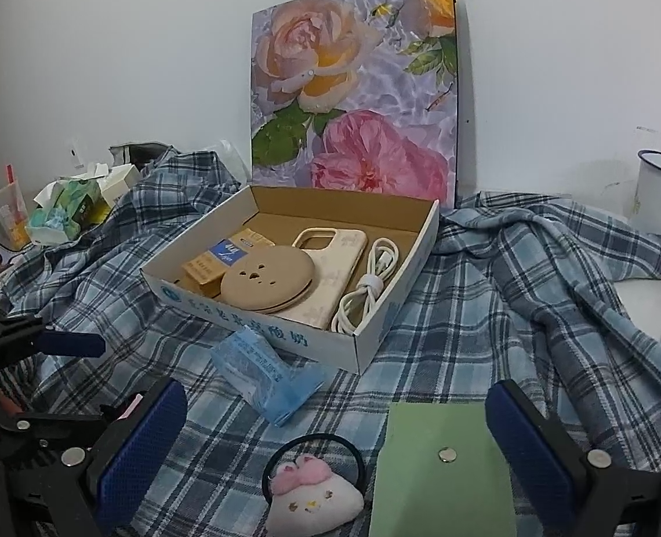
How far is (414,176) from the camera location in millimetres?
386

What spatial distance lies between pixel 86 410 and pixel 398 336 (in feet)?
0.857

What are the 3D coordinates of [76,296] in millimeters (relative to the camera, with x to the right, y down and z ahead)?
(-339, 35, 387)

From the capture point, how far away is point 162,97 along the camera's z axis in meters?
0.626

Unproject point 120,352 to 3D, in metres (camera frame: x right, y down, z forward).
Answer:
(-0.191, 0.075, 0.277)

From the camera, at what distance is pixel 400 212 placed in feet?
1.151

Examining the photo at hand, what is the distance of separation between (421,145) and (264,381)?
11.77 inches

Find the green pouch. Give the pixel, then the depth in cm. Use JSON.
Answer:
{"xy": [442, 488], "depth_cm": 14.4}

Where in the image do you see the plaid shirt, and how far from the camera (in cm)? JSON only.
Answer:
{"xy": [567, 297], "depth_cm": 22.5}

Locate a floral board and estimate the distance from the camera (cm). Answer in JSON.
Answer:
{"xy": [355, 88], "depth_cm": 39.0}

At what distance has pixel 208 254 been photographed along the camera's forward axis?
354 mm

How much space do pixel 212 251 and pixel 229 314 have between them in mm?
120

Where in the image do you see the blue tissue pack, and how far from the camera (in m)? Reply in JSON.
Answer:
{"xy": [265, 372], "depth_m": 0.201}

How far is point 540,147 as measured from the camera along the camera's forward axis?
39.2 centimetres

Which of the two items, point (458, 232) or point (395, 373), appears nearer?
point (395, 373)

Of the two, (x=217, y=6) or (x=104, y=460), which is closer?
(x=104, y=460)

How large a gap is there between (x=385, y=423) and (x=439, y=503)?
0.208ft

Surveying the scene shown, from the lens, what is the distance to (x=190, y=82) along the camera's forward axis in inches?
22.65

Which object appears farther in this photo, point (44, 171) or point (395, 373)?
point (44, 171)

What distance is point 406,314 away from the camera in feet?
0.887

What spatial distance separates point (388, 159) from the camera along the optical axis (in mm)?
396

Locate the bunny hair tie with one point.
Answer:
(315, 494)
